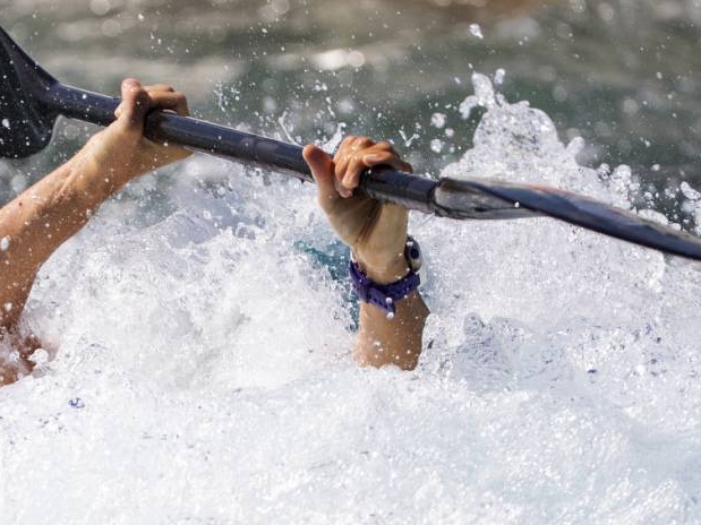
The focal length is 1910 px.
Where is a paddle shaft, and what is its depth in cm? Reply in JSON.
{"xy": [237, 146], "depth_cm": 334.7}
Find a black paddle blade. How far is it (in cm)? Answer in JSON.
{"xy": [564, 212], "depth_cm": 289.9}
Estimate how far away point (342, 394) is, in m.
3.372
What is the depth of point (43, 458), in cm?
333.8
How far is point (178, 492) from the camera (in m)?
3.219
